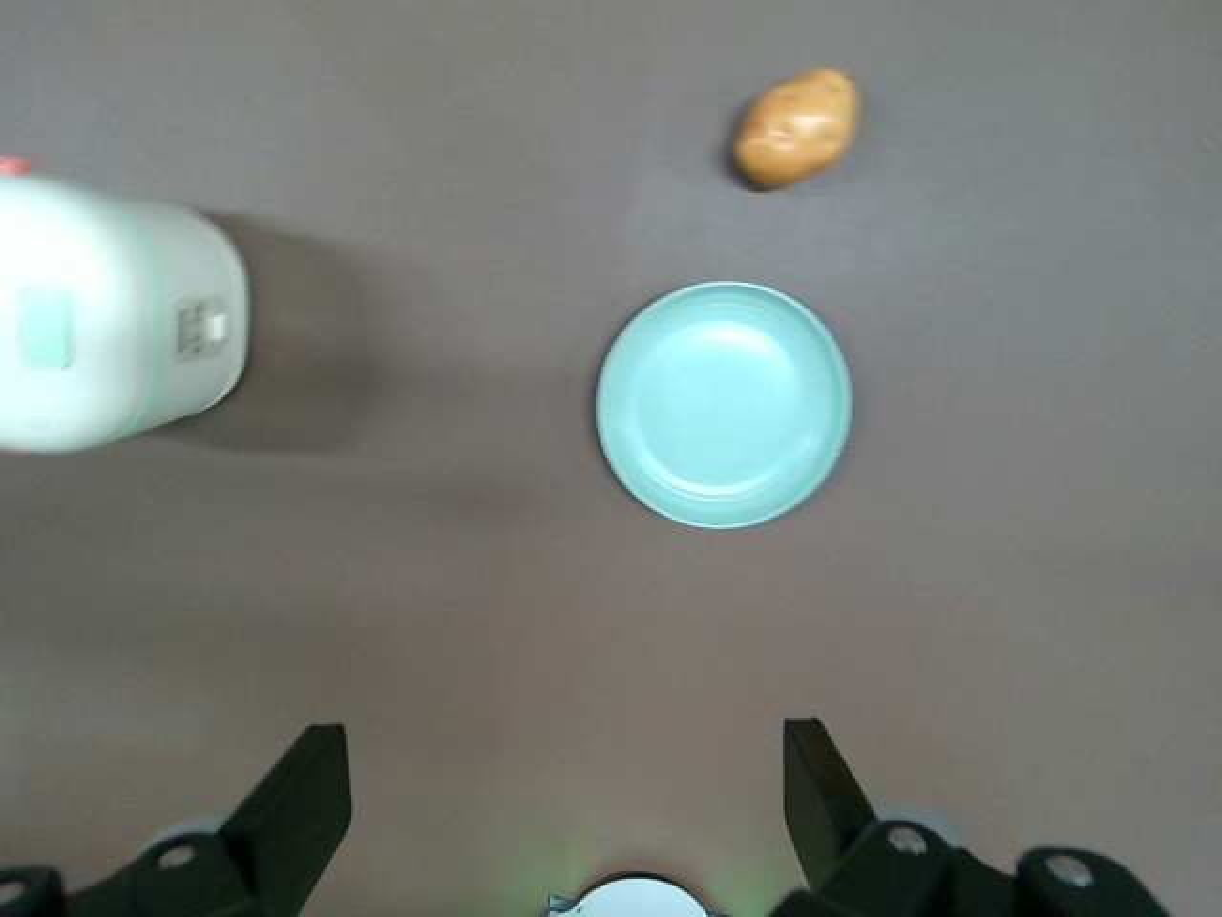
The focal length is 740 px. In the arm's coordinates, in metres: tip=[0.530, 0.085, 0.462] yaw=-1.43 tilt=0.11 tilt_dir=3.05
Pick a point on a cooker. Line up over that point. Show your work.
Cooker: at (113, 316)
Where the gripper would land: (623, 396)
Error right in the image ≈ -0.292 m
Error up in the image ≈ 0.076 m
Image right, in the arm's axes = (cos(yaw), sin(yaw)) = (cos(-1.43), sin(-1.43)) = (0.140, -0.990)
Image up, in the arm's axes = (-sin(yaw), cos(yaw)) = (0.990, 0.140)
Move = error right * image right + error up * image up = -0.292 * (0.140, -0.990) + 0.076 * (0.990, 0.140) = (0.034, 0.300) m
New position = tip + move = (0.530, 0.085) + (0.034, 0.300) = (0.564, 0.385) m
Distance to move = sqrt(0.034^2 + 0.300^2) = 0.302 m
Lined up already (within 0.02 m)? 0.302 >= 0.02, so no
